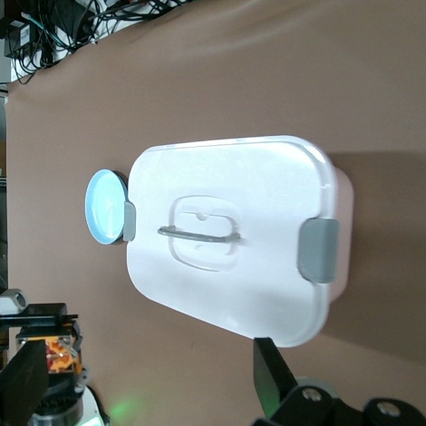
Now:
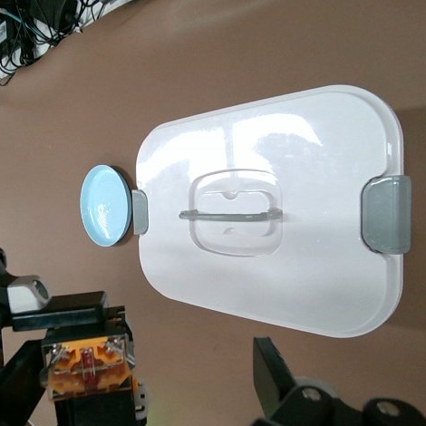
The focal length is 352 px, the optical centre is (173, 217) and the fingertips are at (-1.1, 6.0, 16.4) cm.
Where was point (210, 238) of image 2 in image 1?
[184, 252]
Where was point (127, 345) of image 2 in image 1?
[72, 342]
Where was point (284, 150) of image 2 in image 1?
[245, 185]
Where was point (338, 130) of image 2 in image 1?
[286, 175]
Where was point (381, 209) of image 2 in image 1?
[312, 245]
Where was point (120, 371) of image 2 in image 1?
[66, 359]
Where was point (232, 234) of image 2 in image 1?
[201, 250]
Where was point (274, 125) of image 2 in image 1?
[239, 163]
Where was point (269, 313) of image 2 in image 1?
[227, 321]
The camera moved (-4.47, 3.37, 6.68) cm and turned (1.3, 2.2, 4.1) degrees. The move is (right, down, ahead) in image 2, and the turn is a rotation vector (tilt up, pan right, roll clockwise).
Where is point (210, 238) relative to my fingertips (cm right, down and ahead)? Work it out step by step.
Same point in image 1: (184, 252)
Lens distortion: small
Without the rotation = (184, 252) rotated by (-1.3, -2.2, -4.1) degrees = (173, 260)
Parallax in x = 173 - 210 = -37 px
Pixels from centre = 173 - 173 = 0 px
Depth = (focal length * move right - pixels from centre * move ahead) / parallax = (352 * (-4.47) - 0 * 6.68) / (-37) = (-1573.44 - 0) / (-37) = -1573.44 / (-37) = 42.5 cm
Right of the camera = (x - centre x) * depth / focal length = (210 - 173) * 42.5 / 352 = 4.5 cm
Down from the camera = (y - centre y) * depth / focal length = (238 - 217) * 42.5 / 352 = 2.5 cm
From the fingertips = (right, down, depth) - fingertips = (4.5, 2.5, 42.5) - (-1.1, 6.0, 16.4) = (5.6, -3.5, 26.1) cm
Would the fingertips close on that exact spot? no
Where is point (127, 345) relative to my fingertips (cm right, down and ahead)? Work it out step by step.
Same point in image 1: (72, 342)
Lens distortion: small
Without the rotation = (72, 342) rotated by (-1.3, -2.2, -4.1) degrees = (66, 360)
Parallax in x = 66 - 127 = -61 px
Pixels from centre = 66 - 173 = -107 px
Depth = (focal length * move right - pixels from centre * move ahead) / parallax = (352 * (-4.47) - (-107) * 6.68) / (-61) = (-1573.44 - (-714.76)) / (-61) = -858.68 / (-61) = 14.1 cm
Right of the camera = (x - centre x) * depth / focal length = (127 - 173) * 14.1 / 352 = -1.8 cm
Down from the camera = (y - centre y) * depth / focal length = (345 - 217) * 14.1 / 352 = 5.1 cm
From the fingertips = (right, down, depth) - fingertips = (-1.8, 5.1, 14.1) - (-1.1, 6.0, 16.4) = (-0.7, -0.9, -2.3) cm
Would the fingertips close on that exact spot? maybe
